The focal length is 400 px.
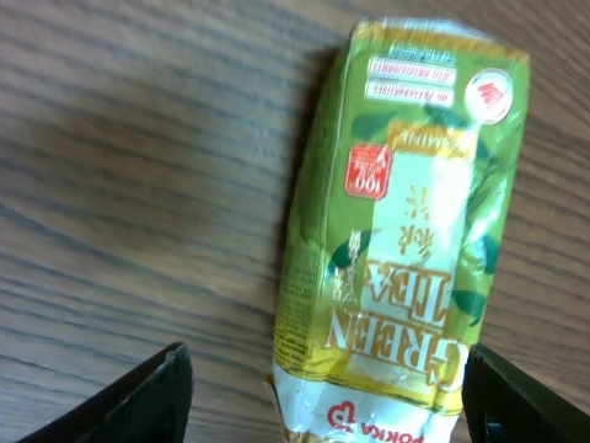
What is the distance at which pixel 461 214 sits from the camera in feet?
0.370

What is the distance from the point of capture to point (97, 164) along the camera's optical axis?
12.9cm

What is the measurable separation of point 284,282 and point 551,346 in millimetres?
156

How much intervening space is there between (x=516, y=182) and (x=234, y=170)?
12.7cm

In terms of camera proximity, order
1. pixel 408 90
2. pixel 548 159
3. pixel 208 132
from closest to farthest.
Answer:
pixel 408 90 < pixel 208 132 < pixel 548 159

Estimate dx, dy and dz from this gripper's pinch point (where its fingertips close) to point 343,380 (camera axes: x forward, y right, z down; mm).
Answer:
(26, 8, 14)

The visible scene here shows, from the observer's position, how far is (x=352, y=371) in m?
0.120

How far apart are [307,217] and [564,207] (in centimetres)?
14.3

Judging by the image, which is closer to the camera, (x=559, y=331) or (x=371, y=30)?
(x=371, y=30)

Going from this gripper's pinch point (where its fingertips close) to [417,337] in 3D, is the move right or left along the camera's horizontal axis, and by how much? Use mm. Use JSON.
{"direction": "right", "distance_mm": 29}

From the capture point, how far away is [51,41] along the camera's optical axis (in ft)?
0.399

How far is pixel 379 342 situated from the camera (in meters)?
0.118

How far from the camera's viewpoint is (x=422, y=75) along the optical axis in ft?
0.367

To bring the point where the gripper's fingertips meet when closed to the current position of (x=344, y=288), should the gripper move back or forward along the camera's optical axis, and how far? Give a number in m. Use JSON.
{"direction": "forward", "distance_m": 0.023}

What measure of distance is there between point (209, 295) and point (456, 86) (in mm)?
106

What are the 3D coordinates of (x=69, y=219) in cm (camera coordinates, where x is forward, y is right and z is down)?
(12.9, -7.0, -0.1)

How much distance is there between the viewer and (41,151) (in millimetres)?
125

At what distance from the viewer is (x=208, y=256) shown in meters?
0.142

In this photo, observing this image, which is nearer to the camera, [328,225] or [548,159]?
[328,225]

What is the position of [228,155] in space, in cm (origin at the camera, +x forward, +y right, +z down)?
(13.9, -2.3, -2.3)

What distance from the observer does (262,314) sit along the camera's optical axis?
0.493 ft

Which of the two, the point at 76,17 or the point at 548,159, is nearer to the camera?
the point at 76,17

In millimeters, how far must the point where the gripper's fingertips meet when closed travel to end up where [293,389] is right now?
36

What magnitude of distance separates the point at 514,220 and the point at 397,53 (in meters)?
0.108

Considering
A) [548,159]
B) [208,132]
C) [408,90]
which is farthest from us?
[548,159]

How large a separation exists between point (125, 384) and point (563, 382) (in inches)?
8.75

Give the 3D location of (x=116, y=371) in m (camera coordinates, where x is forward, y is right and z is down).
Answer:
(0.139, -0.060, 0.050)
